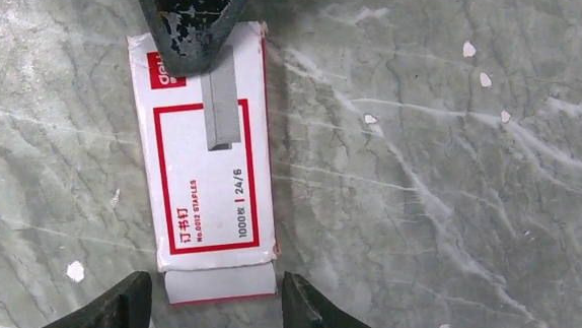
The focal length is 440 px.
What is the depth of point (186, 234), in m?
0.137
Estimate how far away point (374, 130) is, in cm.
14.0
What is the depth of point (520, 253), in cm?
14.9
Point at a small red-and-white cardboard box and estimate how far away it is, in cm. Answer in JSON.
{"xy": [202, 112], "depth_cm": 12.6}
